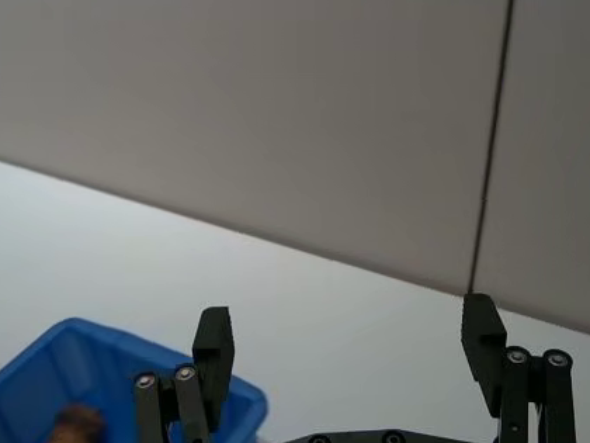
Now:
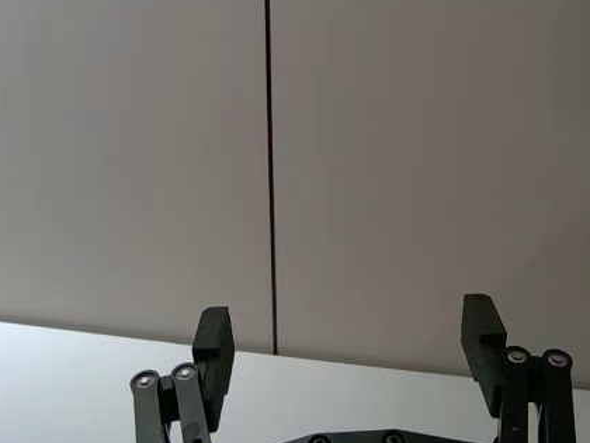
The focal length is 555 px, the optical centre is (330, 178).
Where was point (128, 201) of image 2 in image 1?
[329, 115]
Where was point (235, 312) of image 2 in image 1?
[430, 248]
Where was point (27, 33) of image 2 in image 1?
out of view
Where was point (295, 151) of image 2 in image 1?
[534, 74]
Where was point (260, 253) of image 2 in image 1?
[469, 189]
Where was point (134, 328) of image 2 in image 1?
[321, 246]
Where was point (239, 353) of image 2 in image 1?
[430, 292]
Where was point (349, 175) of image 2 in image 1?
out of view
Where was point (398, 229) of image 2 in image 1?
out of view
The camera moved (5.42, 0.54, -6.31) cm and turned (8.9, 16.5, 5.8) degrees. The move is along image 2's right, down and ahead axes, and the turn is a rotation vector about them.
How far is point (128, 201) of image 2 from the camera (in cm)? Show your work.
Match in image 1: (329, 115)
Lens distortion: small
Corrected for the turn = (329, 115) rotated by (-8.9, -16.5, -5.8) degrees = (163, 210)
Parallax in x = 163 - 128 = 35 px
Pixels from centre = 163 - 330 = -167 px
Depth = (focal length * move right - pixels from centre * move ahead) / parallax = (555 * 5.42 - (-167) * (-6.31)) / 35 = (3008.1 - 1053.77) / 35 = 1954.33 / 35 = 55.8 cm
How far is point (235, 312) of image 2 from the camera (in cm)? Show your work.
Match in image 1: (430, 248)
Lens distortion: small
Corrected for the turn = (430, 248) rotated by (-8.9, -16.5, -5.8) degrees = (281, 334)
Parallax in x = 281 - 235 = 46 px
Pixels from centre = 281 - 330 = -49 px
Depth = (focal length * move right - pixels from centre * move ahead) / parallax = (555 * 5.42 - (-49) * (-6.31)) / 46 = (3008.1 - 309.19) / 46 = 2698.91 / 46 = 58.7 cm
